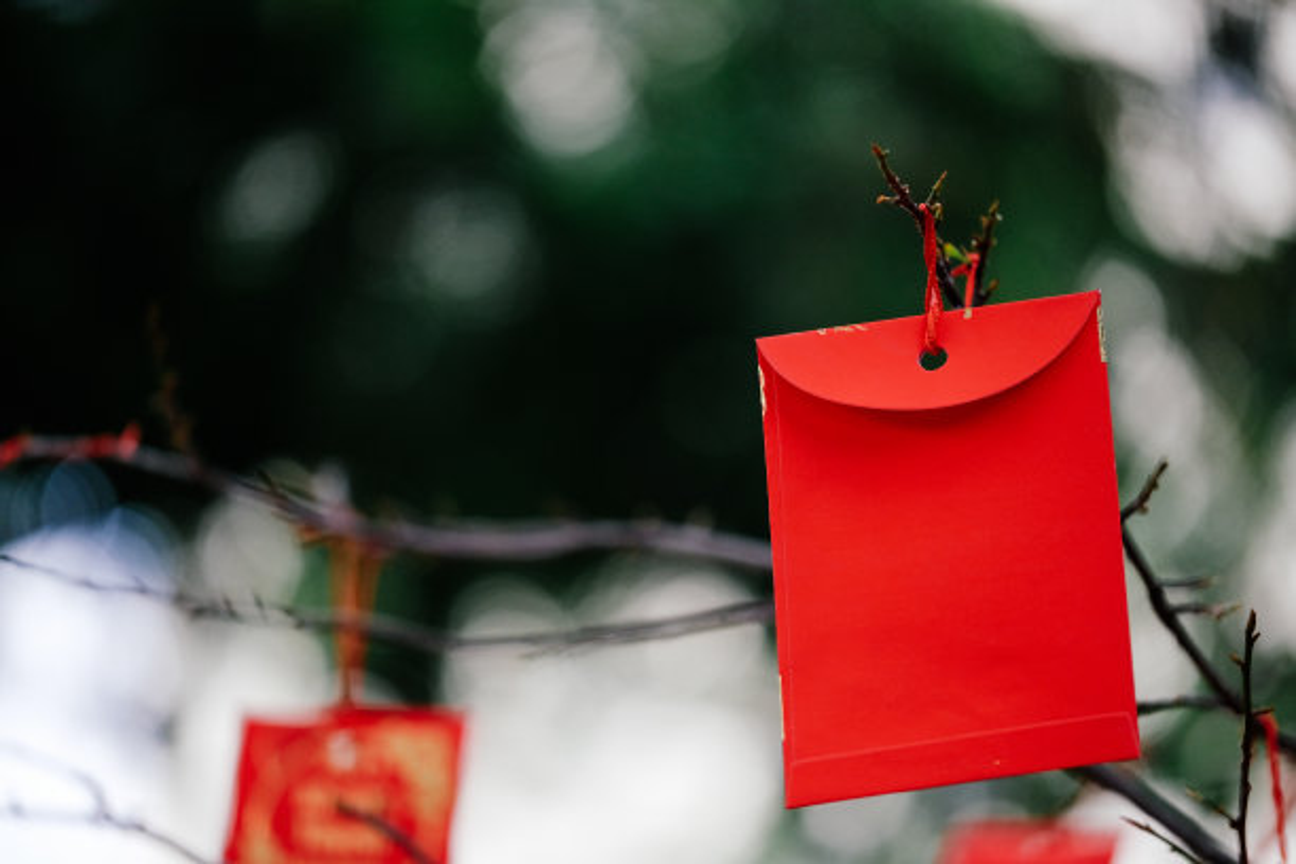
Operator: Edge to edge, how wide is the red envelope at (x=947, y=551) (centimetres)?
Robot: 8.5
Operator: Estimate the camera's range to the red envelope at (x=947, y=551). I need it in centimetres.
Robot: 43.0
